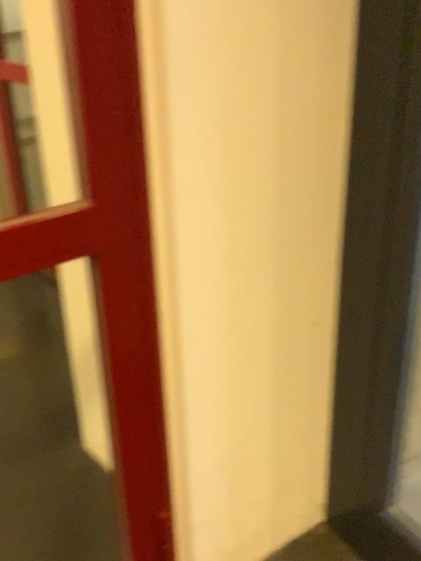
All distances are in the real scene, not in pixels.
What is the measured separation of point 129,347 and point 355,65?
735 mm

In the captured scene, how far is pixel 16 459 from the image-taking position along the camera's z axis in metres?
2.27

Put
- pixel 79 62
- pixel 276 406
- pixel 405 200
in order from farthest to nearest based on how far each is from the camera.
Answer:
pixel 276 406, pixel 405 200, pixel 79 62

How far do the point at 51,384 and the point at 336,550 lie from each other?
1.31 meters

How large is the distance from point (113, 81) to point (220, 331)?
23.5 inches

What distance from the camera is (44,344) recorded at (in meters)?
3.02

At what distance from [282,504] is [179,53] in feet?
4.05

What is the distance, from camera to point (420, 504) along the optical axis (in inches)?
82.3

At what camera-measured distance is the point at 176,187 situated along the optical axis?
131 cm

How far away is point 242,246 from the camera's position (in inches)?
56.1

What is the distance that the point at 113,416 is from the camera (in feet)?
4.78

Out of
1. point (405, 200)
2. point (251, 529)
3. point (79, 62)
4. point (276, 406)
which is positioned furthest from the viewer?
point (251, 529)

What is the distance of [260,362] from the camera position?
154 centimetres

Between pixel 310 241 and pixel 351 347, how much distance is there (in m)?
0.30

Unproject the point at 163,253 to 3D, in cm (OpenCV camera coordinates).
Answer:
(-9, -5, 133)

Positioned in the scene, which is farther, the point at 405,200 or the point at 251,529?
the point at 251,529

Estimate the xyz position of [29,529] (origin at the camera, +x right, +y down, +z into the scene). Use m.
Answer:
(-0.54, 0.75, 1.98)

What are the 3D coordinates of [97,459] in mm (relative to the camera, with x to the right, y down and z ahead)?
(-338, 541, 2004)

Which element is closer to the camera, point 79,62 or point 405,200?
point 79,62

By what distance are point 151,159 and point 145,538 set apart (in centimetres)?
95

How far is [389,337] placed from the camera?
1.67m

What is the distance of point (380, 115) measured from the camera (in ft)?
4.51
